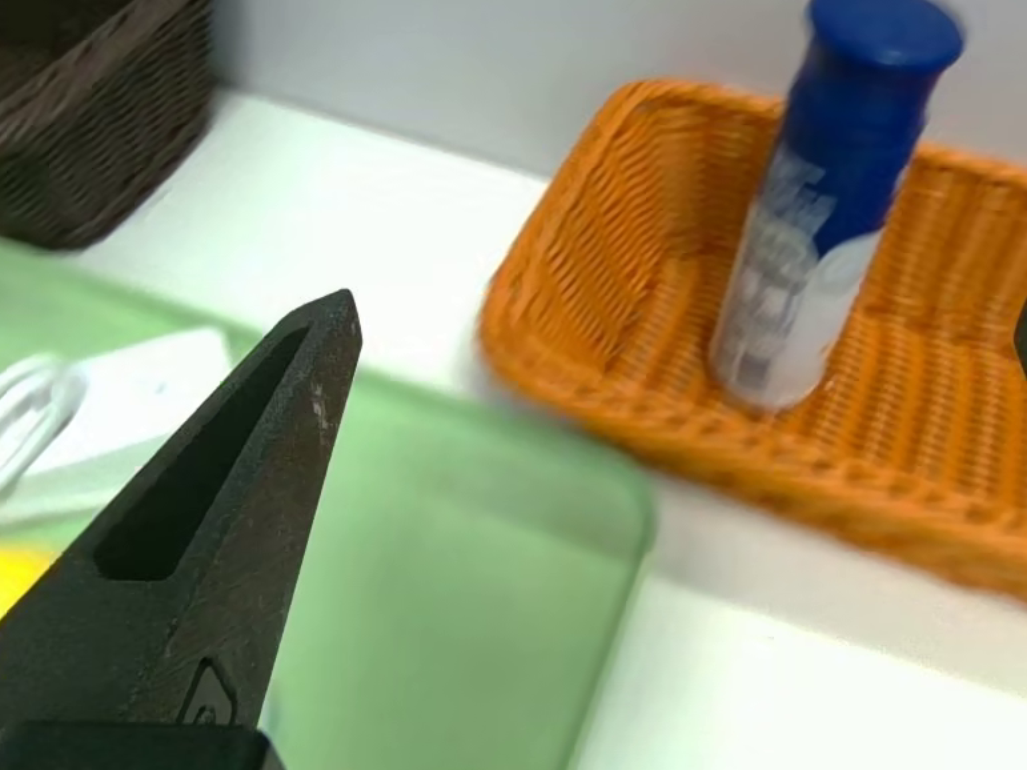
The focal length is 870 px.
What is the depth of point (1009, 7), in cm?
34.8
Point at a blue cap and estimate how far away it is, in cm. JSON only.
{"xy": [885, 27], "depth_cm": 25.8}
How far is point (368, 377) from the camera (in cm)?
38.7
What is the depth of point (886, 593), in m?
0.346
